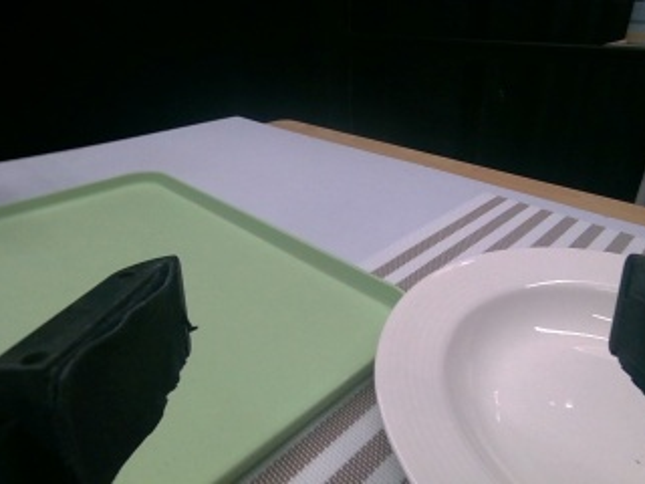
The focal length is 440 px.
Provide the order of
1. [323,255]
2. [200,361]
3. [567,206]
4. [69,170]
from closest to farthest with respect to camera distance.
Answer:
[200,361] < [323,255] < [567,206] < [69,170]

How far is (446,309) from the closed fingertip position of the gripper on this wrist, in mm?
121

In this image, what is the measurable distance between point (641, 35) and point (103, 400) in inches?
54.95

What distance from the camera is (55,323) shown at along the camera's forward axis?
0.223 ft

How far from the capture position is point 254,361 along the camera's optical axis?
23.8 cm

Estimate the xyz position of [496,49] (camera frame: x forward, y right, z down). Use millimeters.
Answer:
(1176, 485, -536)

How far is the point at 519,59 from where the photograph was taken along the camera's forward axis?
114.2cm

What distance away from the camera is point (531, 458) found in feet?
0.564

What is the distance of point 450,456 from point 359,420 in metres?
0.060

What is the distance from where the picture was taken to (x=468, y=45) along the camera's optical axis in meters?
1.233

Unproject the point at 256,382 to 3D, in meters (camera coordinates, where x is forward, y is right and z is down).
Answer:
(0.225, -0.033, 0.071)

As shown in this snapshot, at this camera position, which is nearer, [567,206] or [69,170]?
[567,206]

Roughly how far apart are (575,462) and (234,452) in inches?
5.56

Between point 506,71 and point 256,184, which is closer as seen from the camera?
point 256,184

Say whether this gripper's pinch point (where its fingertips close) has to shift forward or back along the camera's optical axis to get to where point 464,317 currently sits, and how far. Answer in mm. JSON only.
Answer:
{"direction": "forward", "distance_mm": 107}

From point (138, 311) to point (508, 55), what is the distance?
131.7cm

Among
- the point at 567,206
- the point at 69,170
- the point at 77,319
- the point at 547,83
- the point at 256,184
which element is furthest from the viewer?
the point at 547,83

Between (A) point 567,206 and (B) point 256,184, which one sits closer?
(A) point 567,206

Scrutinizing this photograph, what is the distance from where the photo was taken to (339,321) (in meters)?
0.262

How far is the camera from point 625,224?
35.5 cm

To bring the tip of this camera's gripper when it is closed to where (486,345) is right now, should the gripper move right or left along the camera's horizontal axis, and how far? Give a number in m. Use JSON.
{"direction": "right", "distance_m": 0.065}

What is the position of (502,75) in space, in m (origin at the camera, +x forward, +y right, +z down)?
(1.516, 0.647, -0.597)

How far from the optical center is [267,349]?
24.5 centimetres

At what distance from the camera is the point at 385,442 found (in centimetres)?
19.0

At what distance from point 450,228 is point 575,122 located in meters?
1.471

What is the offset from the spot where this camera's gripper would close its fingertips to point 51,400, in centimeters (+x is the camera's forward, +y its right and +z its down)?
(-5.3, -5.2, 1.3)

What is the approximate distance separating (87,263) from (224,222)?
0.108 meters
